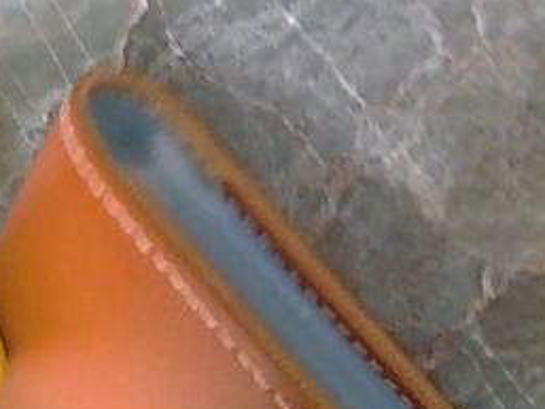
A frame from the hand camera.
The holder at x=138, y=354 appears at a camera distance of 11 cm.
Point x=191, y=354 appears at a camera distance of 10 cm.
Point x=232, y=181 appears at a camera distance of 11 cm.
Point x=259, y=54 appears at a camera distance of 10 cm.
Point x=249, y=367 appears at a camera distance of 10 cm.
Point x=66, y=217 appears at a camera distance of 10 cm.
